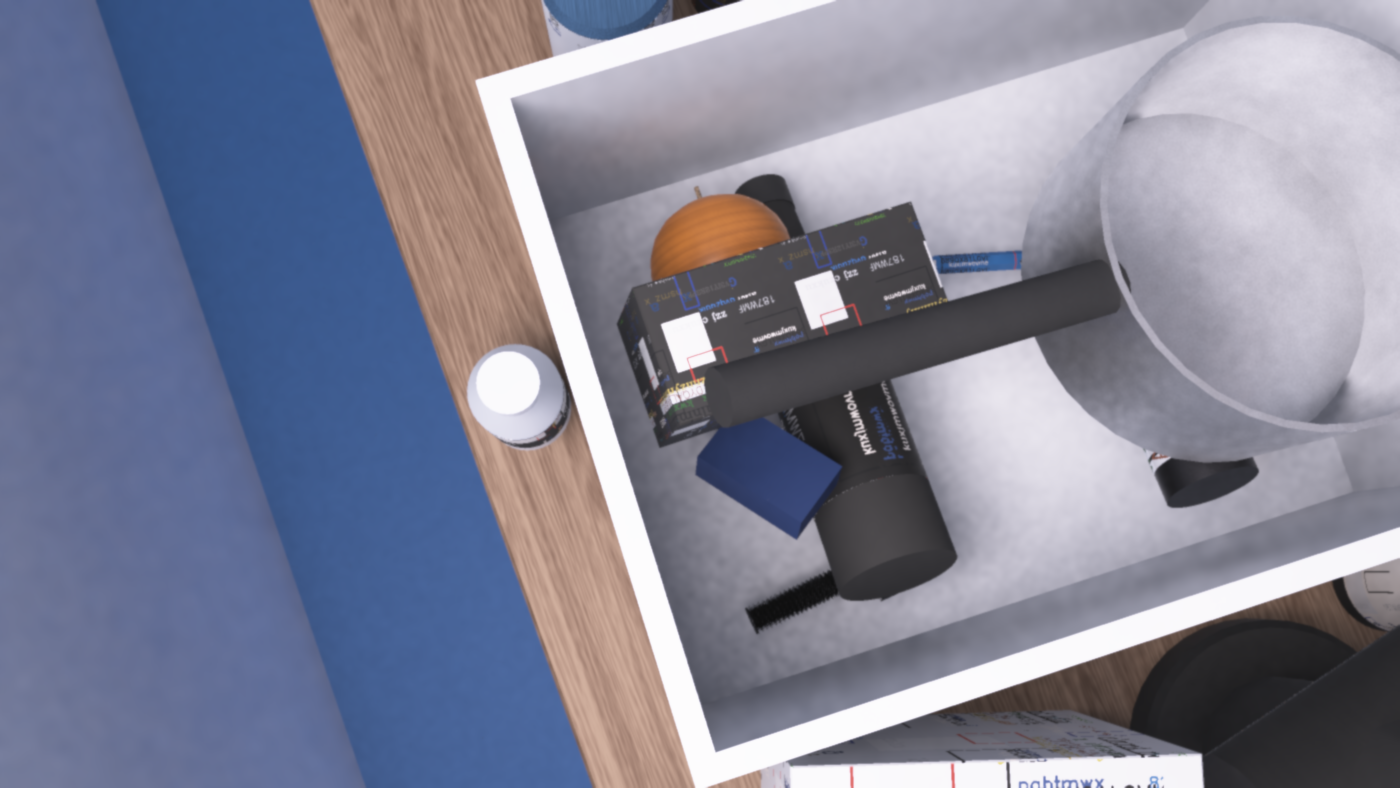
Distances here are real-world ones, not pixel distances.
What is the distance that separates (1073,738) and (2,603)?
2.112 ft

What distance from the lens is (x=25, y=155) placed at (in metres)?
1.278

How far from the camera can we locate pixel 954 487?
32.29 inches

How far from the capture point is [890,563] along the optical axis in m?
0.704

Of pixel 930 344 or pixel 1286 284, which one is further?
pixel 1286 284

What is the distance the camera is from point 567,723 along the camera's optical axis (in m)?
1.652

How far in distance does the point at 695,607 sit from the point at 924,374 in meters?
0.179

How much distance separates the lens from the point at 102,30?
1716 mm

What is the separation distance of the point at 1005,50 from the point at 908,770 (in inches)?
15.11

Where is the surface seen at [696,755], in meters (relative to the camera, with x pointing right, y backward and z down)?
(-0.001, -0.587, 0.142)

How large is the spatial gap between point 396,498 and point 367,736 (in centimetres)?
26.2

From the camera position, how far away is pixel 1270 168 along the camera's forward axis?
0.690m

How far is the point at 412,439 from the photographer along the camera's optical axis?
1.685 m

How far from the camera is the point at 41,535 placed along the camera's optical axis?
101.5cm

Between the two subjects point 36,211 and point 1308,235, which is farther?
point 36,211

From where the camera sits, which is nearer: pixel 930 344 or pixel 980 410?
pixel 930 344

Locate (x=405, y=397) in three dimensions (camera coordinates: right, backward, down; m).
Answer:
(-0.332, -1.690, 0.004)
